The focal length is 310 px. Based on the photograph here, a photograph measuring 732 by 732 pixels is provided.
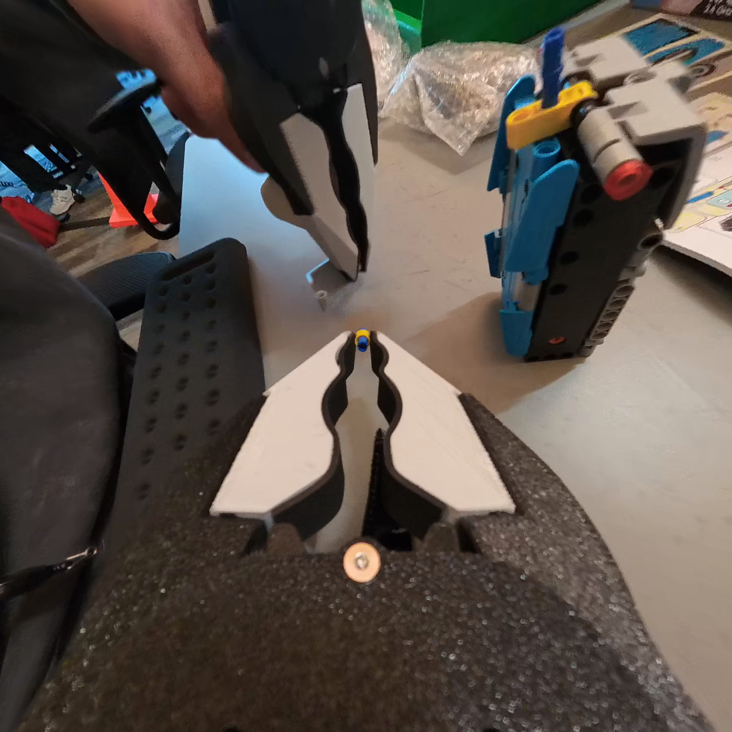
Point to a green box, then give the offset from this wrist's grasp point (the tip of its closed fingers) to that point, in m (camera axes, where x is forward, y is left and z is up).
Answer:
[495,20], offset (0.163, -0.134, 0.340)

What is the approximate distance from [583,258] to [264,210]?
1.038ft

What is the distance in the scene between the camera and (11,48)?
0.509 m

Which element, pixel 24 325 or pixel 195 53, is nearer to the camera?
pixel 195 53

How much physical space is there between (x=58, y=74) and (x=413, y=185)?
977 mm

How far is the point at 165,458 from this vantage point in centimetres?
18.5

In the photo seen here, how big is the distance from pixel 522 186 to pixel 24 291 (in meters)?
0.290

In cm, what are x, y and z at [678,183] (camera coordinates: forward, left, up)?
(8.6, -8.7, 5.1)

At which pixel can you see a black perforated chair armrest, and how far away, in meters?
(186,356), 0.223 meters

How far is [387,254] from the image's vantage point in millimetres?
245

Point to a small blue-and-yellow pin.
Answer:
(361,339)

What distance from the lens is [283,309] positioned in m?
0.249

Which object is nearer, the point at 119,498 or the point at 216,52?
the point at 216,52

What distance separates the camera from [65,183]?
243.4 centimetres

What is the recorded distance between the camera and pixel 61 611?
17.9 centimetres

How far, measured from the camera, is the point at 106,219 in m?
2.087

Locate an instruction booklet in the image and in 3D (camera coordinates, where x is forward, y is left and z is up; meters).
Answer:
[705,233], at (0.166, -0.183, 0.071)

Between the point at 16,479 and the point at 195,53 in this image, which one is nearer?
the point at 195,53

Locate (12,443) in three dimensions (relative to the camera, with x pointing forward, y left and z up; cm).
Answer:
(17.9, 20.6, -4.5)

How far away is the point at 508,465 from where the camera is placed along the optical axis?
73 mm

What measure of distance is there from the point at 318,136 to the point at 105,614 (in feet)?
0.614
